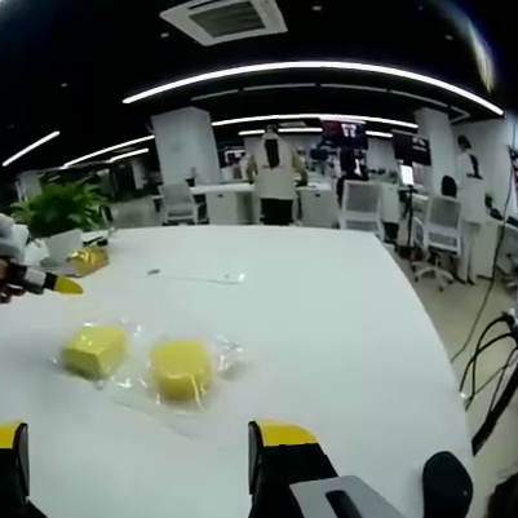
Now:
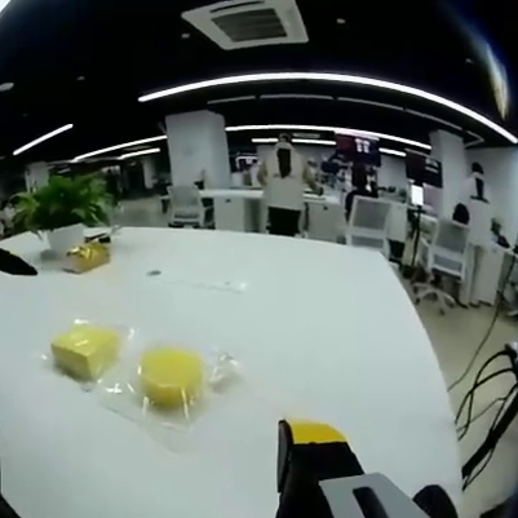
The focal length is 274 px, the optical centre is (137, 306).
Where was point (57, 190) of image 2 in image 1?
[51, 197]
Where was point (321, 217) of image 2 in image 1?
[313, 205]
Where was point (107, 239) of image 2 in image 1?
[105, 242]
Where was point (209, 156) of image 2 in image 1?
[198, 153]
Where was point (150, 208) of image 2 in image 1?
[143, 209]
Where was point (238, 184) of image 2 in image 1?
[228, 178]
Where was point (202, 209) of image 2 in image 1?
[195, 206]
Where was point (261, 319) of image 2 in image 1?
[262, 307]
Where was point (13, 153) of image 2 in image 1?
[3, 164]
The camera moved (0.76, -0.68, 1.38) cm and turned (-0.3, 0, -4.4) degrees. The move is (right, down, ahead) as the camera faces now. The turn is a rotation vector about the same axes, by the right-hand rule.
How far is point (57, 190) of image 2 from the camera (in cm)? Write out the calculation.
In image 1: (51, 197)
Lens distortion: too large to triangulate
Depth ≈ 92.4 cm
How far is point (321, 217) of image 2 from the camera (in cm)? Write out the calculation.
In image 1: (313, 205)
Lens distortion: too large to triangulate
Depth ≈ 244.7 cm
